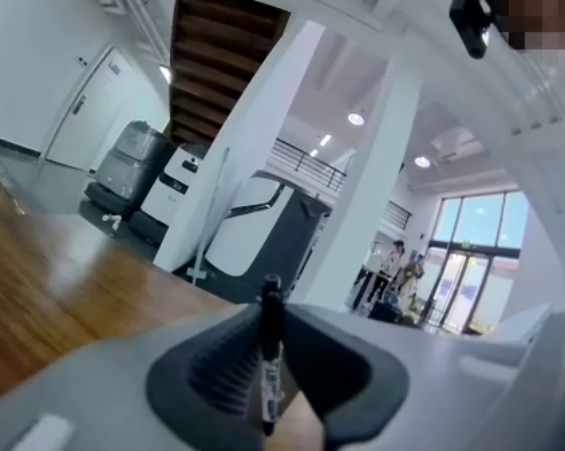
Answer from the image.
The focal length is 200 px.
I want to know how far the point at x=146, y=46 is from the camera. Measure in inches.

Its depth is about 79.9 inches.

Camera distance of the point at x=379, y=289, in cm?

It's 409.7 centimeters away.

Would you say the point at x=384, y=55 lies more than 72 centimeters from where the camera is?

Yes

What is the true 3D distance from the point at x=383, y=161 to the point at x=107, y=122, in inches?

About 159.6 inches, straight-line.

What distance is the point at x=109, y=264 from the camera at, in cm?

Looks like 38.8 centimeters.

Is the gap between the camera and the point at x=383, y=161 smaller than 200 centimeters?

Yes

